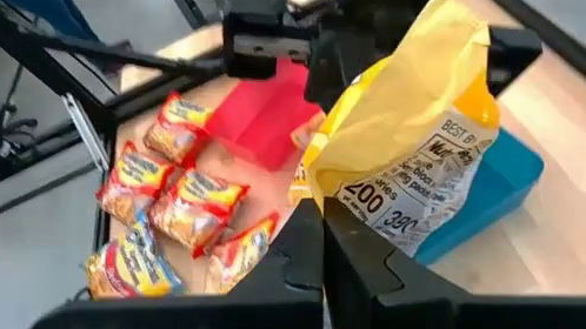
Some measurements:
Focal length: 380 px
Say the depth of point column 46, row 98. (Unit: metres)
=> 2.979 metres
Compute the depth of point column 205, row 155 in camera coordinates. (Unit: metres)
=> 0.642 metres
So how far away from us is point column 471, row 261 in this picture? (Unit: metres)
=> 0.411 metres
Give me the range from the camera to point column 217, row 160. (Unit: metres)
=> 0.627 metres
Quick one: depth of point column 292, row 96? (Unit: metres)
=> 0.648 metres
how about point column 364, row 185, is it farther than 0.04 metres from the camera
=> yes
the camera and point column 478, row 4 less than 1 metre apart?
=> yes
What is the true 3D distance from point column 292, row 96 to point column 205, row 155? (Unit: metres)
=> 0.177 metres
